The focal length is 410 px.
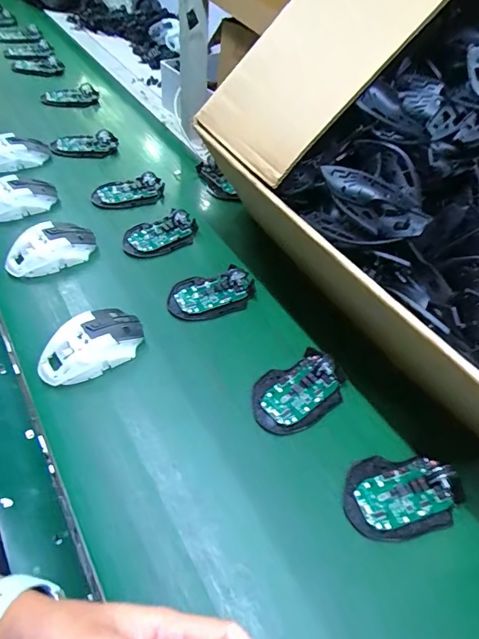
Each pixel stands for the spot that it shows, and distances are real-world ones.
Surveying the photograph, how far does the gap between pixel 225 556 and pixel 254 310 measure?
0.281 metres

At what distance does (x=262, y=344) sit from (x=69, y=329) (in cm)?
21.7

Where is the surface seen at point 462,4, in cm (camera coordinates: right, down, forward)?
(21.8, -30.9, 40.5)

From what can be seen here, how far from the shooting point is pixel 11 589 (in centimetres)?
26.7

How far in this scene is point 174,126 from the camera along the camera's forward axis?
860mm

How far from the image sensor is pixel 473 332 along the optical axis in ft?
1.236

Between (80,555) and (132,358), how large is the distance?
0.643ft

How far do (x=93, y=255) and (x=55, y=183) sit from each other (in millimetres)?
188

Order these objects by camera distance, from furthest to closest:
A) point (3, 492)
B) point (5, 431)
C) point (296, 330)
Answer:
point (296, 330) > point (5, 431) > point (3, 492)

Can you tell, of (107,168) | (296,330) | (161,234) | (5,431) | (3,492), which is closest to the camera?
(3,492)

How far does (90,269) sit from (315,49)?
431 mm

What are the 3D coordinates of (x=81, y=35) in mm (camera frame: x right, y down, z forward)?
(-452, -813, 1183)

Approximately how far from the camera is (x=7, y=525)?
0.352 metres

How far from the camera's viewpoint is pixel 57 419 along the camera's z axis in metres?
0.415

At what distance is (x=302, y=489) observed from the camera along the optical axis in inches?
15.58

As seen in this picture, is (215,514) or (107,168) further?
(107,168)

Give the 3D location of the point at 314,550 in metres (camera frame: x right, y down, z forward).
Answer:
(0.068, 0.209, 0.373)

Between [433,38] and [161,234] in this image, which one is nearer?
[433,38]

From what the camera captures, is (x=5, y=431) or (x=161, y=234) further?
(x=161, y=234)

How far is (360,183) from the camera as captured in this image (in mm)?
424

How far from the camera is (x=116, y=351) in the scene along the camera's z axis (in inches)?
17.71

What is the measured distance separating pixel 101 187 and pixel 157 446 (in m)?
0.451

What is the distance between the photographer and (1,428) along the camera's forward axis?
1.320 feet
